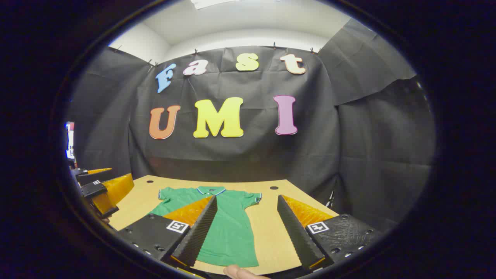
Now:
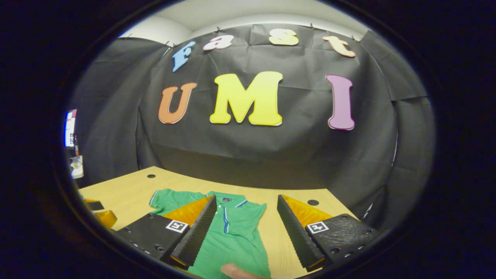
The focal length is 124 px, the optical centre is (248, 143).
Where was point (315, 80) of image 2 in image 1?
[267, 100]
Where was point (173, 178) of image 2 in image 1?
[167, 181]
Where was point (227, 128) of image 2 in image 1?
[206, 140]
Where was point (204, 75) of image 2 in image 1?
[185, 99]
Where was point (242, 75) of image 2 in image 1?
[215, 100]
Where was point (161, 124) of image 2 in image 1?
[153, 139]
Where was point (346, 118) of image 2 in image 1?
[290, 126]
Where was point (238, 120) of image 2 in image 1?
[214, 134]
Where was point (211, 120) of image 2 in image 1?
[194, 135]
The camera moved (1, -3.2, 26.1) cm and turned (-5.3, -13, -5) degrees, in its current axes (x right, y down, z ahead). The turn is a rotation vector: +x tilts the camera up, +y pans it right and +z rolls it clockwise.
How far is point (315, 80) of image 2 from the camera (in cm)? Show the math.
Same point in image 1: (267, 100)
Lens distortion: too large to triangulate
Depth ≈ 48.0 cm
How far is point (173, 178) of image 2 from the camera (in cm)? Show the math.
Same point in image 1: (167, 181)
Lens distortion: too large to triangulate
Depth ≈ 60.4 cm
